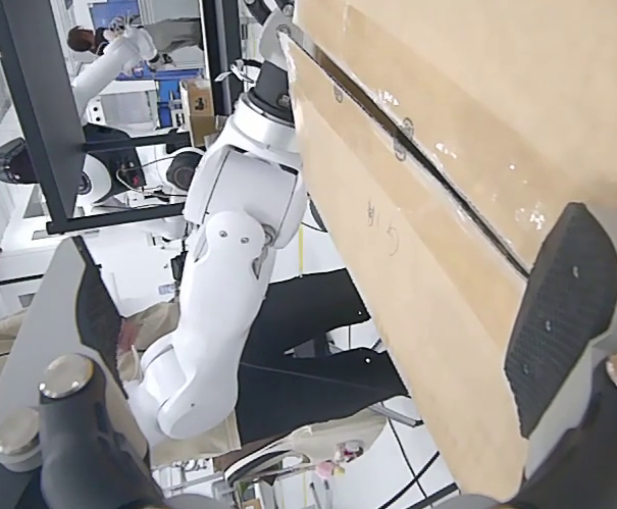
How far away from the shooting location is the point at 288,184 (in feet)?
1.43

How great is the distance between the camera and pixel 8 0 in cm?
69.7

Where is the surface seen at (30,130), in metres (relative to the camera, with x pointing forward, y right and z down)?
(0.782, -0.437, -0.188)

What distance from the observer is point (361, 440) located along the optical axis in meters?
1.50

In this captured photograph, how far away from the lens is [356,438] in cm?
148.8

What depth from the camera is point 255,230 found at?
0.44m

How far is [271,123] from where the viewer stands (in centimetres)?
40.5

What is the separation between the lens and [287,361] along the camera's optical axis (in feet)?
3.33

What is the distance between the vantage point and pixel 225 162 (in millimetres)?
431

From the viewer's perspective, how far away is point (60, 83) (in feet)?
3.09
